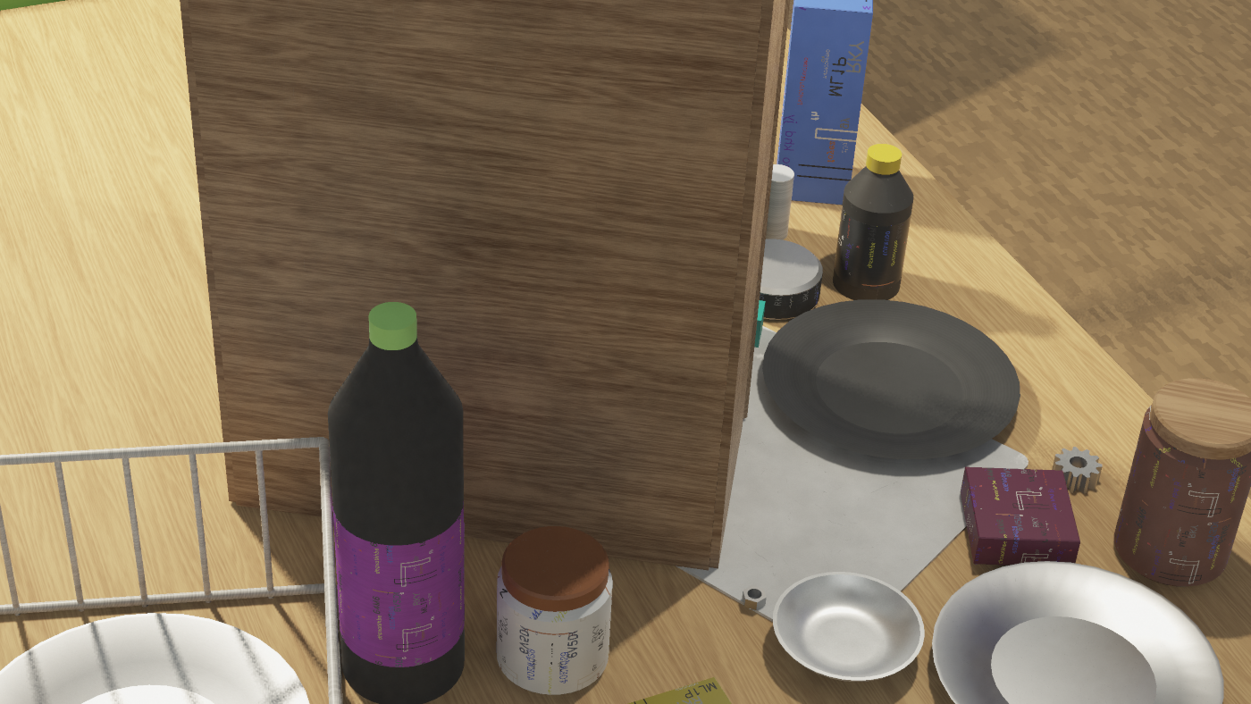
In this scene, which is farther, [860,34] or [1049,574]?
[860,34]

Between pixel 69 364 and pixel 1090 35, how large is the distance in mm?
2709

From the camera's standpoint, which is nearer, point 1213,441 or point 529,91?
point 529,91

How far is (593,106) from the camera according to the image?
134.5 centimetres

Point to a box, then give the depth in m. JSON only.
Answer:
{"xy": [824, 96], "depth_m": 1.919}

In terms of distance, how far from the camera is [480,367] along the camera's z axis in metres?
1.491

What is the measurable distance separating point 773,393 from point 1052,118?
2.168 m

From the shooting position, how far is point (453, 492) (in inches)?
53.76

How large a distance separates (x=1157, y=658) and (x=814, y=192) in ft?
2.086

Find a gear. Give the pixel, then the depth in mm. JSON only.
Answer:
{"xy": [1078, 469], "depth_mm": 1668}

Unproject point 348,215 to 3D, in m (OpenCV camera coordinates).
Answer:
(-0.192, -0.094, 1.428)

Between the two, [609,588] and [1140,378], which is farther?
[1140,378]

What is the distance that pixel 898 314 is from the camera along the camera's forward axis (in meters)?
1.827

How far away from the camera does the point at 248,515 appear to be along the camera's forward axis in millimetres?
1608

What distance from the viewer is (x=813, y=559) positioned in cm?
159.2

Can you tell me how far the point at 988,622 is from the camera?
60.51 inches

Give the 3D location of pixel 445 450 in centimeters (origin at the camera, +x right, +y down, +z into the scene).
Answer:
(-11.6, 6.4, 133.4)

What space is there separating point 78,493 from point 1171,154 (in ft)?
8.265

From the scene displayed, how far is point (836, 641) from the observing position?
1.518 metres
